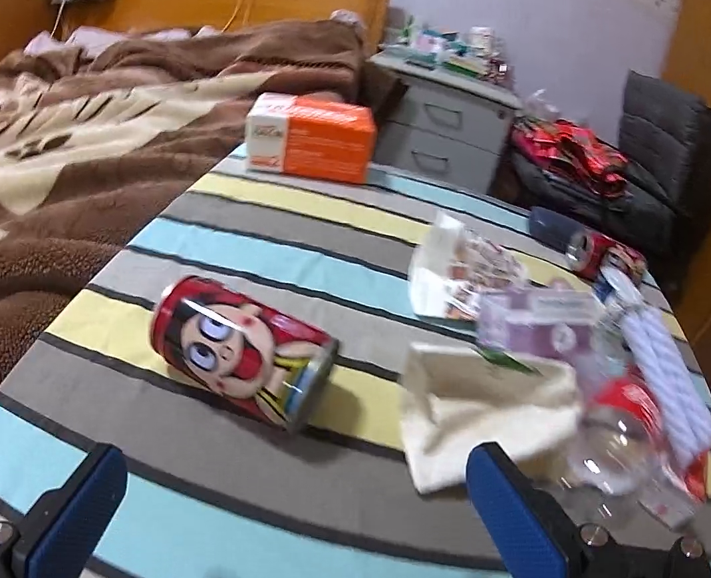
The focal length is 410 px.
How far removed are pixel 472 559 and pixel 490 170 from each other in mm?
1032

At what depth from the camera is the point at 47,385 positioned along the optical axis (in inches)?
6.55

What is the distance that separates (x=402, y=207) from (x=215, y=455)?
0.306 metres

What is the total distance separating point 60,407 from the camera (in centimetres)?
16.0

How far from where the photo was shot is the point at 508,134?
3.165 feet

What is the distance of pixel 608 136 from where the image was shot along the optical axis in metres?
1.276

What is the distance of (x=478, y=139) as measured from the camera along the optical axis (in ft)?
3.240

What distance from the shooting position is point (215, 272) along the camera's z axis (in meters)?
0.267

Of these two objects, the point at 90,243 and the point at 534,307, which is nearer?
the point at 534,307

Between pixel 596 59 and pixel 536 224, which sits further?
pixel 596 59

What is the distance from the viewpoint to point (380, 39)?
1193mm

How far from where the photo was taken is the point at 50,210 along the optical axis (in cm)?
32.8

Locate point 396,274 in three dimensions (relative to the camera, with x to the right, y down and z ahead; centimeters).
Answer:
(3.1, -1.1, 31.1)

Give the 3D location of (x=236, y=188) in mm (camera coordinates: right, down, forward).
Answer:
(-109, -96, 366)

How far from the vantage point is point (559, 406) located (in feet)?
0.583

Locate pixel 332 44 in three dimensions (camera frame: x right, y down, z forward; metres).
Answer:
(-0.036, -0.615, 0.900)

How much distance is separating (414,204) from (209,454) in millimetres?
324

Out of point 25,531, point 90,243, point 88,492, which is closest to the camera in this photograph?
point 25,531

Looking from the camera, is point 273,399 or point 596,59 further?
point 596,59

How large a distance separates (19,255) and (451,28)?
4.710ft

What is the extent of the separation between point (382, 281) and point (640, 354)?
19.2cm

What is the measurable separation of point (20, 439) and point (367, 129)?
0.378m

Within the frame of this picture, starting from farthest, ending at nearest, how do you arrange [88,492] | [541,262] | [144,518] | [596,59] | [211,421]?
[596,59] > [541,262] > [211,421] > [144,518] > [88,492]
